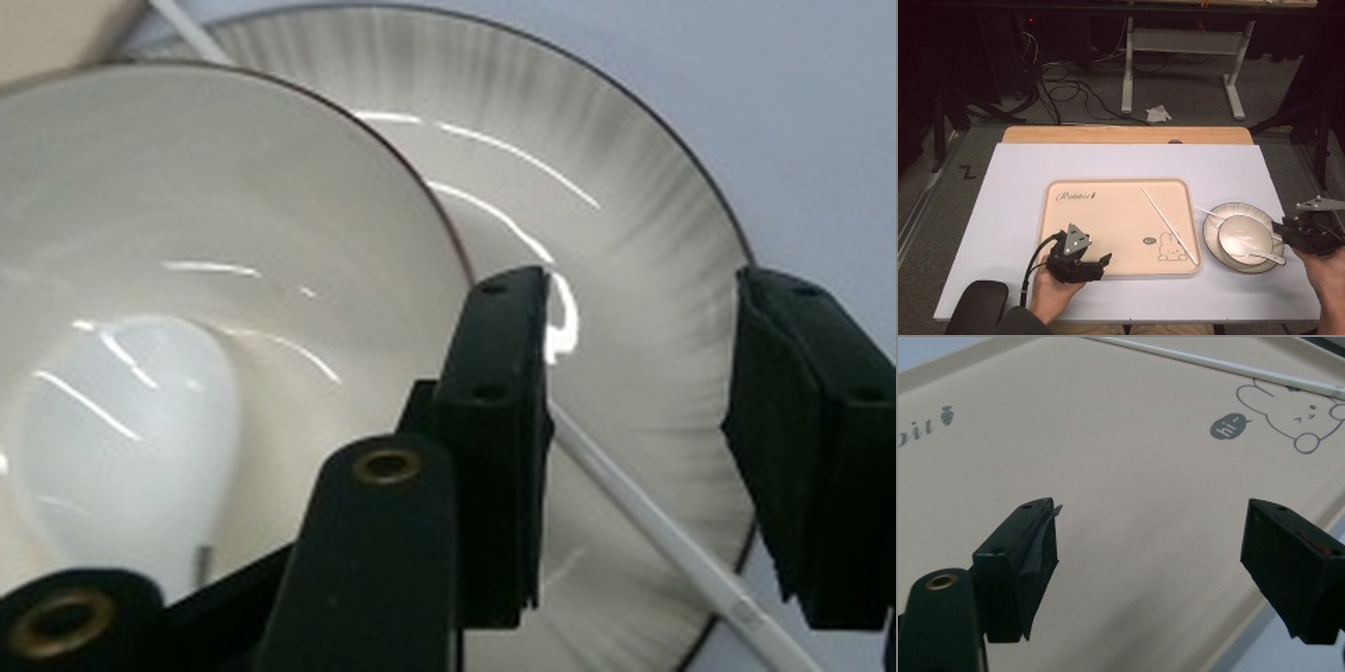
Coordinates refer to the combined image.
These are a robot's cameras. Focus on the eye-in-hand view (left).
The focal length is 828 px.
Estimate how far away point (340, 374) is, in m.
0.189
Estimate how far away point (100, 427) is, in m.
0.173
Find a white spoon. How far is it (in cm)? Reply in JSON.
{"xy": [127, 423], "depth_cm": 17.4}
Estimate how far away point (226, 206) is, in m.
0.161
